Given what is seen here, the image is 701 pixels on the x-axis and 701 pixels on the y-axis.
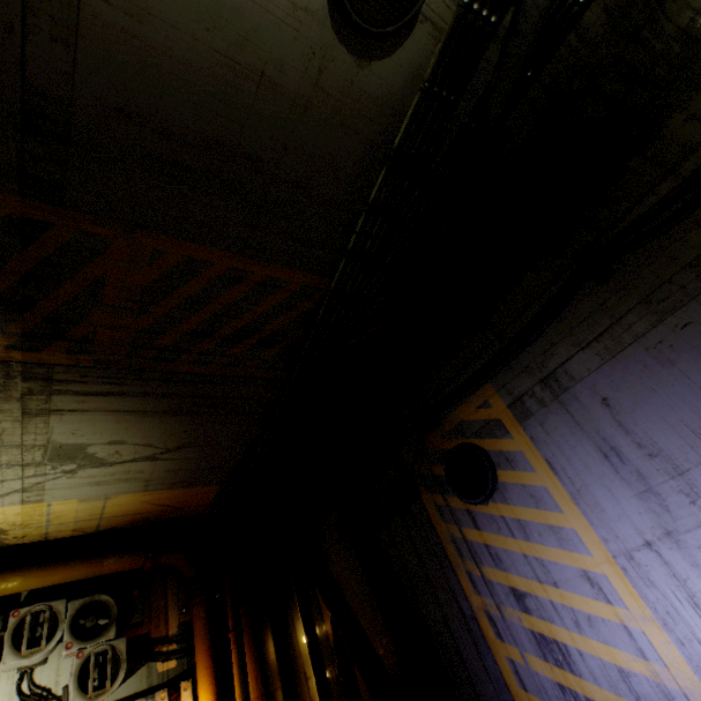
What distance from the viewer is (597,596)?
391 centimetres

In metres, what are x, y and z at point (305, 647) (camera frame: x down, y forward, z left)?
(6.47, 8.03, 0.99)

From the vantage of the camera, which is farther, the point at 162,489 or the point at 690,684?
the point at 162,489

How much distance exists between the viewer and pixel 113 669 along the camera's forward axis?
6.73 metres

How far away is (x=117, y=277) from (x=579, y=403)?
207 inches

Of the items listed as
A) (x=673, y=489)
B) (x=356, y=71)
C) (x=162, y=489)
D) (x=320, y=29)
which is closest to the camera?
(x=320, y=29)

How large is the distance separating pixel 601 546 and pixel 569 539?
0.31 metres

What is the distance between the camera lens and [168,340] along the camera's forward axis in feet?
15.4

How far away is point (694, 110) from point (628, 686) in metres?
5.68

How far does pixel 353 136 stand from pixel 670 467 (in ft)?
14.4

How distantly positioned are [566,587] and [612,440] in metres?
1.73

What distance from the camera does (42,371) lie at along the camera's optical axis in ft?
14.4

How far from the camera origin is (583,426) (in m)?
4.18

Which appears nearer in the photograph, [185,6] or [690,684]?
[185,6]

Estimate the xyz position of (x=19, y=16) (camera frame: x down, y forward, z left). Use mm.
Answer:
(-2121, 2322, 2110)

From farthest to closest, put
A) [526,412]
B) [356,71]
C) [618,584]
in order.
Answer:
[526,412]
[618,584]
[356,71]

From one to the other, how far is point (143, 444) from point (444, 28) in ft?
22.3

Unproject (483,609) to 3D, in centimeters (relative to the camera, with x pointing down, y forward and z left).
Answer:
(341, 489, -174)

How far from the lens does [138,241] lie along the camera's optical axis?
3636 millimetres

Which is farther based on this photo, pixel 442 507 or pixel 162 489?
pixel 162 489

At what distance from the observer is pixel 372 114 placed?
350cm

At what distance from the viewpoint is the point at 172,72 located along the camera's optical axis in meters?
2.78

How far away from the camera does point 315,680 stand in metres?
7.19
